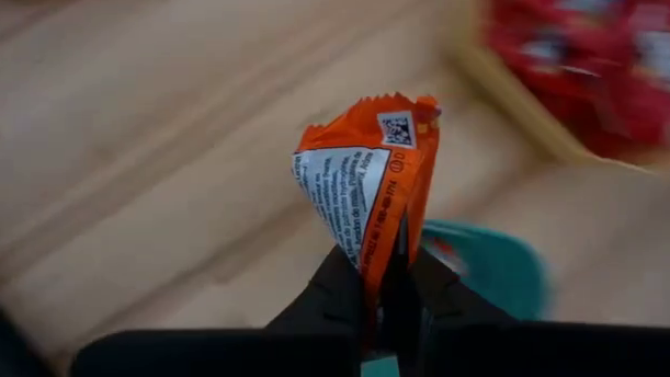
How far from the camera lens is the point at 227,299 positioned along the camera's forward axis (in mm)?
211

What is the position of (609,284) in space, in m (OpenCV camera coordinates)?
(0.192, 0.067, 0.247)

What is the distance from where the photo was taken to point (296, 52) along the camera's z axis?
0.722 feet

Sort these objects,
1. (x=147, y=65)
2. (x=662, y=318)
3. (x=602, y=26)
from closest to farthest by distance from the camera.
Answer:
(x=602, y=26) < (x=147, y=65) < (x=662, y=318)

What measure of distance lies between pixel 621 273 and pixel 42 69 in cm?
39.3

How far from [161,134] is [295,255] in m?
0.107

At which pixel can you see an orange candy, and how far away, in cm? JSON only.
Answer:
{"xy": [361, 179], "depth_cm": 7.6}

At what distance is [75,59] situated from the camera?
0.202 m

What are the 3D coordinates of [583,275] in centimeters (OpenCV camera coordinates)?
(17.2, 6.0, 24.5)

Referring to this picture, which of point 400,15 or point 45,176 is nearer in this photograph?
point 45,176

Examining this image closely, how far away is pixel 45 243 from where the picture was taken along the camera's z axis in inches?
7.79

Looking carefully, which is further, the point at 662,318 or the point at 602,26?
the point at 662,318

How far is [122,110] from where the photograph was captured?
20.5 centimetres

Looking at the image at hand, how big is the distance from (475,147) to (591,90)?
68mm

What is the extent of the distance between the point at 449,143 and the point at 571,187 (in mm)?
94

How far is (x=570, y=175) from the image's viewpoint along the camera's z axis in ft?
0.803

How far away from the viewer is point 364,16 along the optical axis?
22.7cm

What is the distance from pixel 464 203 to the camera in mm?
233
